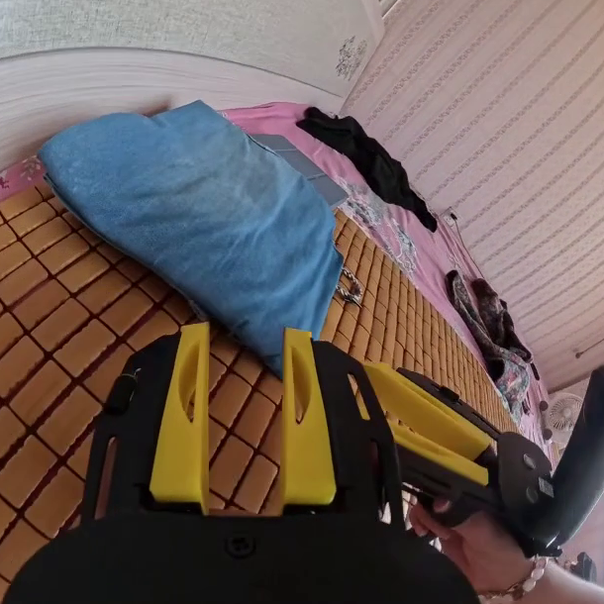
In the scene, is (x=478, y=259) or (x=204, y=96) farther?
(x=478, y=259)

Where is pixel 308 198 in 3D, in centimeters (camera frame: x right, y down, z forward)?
(1.0, -11.7, 30.8)

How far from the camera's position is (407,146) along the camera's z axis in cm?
123.6

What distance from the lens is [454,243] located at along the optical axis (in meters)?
1.125

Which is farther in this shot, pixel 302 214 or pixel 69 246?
pixel 302 214

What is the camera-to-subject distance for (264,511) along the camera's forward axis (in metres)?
0.144

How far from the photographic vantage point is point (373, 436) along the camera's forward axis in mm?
77

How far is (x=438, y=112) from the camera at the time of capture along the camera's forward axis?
109.3 cm

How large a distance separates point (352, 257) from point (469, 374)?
0.332m

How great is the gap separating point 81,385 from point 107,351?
0.026 meters

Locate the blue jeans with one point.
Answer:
[208,222]

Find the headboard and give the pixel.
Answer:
(69, 8)

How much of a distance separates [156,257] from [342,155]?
705mm

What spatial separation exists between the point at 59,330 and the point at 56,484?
87mm

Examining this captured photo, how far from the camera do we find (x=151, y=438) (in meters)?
0.063

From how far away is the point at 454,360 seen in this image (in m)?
0.461

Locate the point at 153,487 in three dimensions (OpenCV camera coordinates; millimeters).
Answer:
(-34, 45, 51)

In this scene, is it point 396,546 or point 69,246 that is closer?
point 396,546

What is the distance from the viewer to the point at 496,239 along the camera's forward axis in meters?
1.343
